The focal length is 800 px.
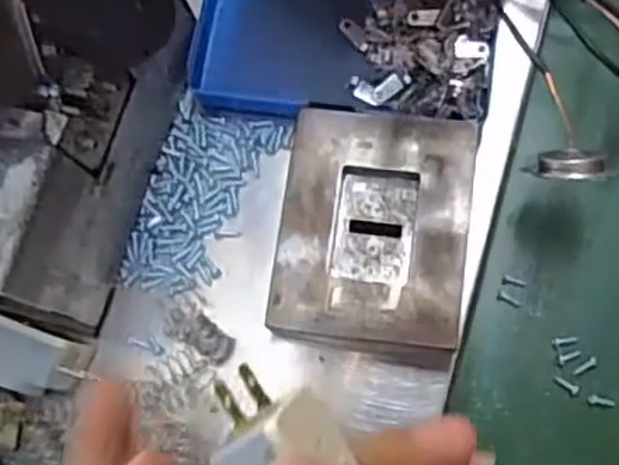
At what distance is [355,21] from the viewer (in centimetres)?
31.6

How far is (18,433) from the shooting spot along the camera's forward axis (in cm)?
29.0

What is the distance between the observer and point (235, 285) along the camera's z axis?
29.8 centimetres

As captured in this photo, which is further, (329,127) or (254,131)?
(254,131)

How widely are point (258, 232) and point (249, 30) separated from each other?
0.081 metres

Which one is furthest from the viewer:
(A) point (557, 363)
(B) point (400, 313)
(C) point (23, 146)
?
(A) point (557, 363)

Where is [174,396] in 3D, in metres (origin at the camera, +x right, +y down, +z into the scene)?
(-0.048, 0.058, 0.289)

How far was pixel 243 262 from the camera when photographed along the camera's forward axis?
11.84 inches

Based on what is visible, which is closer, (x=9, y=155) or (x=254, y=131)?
(x=9, y=155)

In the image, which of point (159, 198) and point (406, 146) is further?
point (159, 198)

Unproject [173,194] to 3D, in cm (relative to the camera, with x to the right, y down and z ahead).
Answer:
(-5.1, -1.4, 30.9)

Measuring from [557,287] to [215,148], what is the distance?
14.3cm

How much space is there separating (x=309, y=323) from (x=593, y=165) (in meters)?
0.109

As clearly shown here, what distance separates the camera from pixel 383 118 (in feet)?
0.925

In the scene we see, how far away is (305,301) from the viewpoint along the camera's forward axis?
0.268 metres

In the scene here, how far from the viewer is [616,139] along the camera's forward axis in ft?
1.054

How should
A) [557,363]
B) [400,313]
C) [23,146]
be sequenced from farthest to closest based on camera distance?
[557,363], [400,313], [23,146]

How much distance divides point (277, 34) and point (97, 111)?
0.089 m

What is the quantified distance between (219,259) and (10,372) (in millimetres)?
80

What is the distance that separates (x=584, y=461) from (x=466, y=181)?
11.4 cm

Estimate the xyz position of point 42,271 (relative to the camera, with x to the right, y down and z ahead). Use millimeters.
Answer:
(-80, 12, 249)

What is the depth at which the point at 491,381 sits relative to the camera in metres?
0.300

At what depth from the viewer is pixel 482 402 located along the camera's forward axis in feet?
0.980
